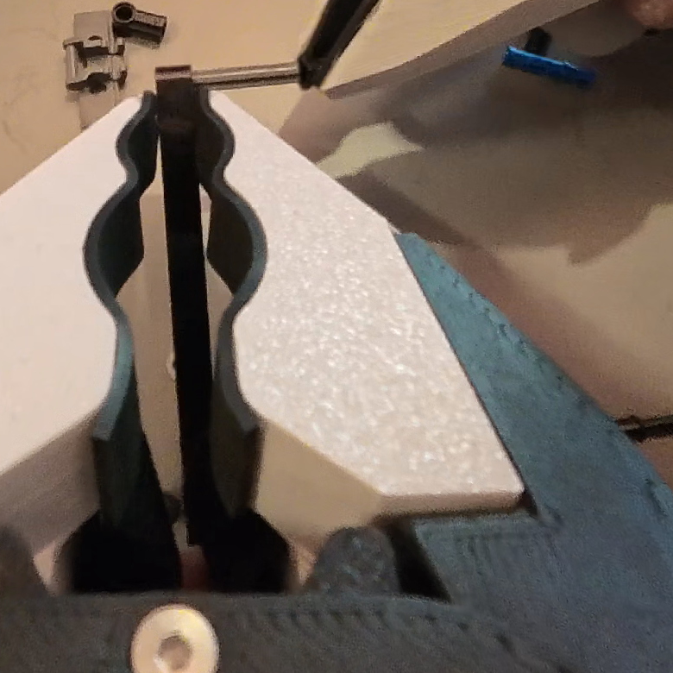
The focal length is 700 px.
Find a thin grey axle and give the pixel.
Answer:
(248,74)

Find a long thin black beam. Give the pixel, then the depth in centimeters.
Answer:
[185, 285], 14.9 centimeters

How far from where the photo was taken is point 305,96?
0.191 meters

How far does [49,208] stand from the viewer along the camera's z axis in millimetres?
91

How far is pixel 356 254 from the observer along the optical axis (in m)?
0.094

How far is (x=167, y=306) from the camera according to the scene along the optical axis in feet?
0.576

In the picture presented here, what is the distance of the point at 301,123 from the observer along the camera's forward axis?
19.0 centimetres

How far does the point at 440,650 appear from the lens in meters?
0.059

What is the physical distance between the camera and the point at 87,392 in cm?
7.2
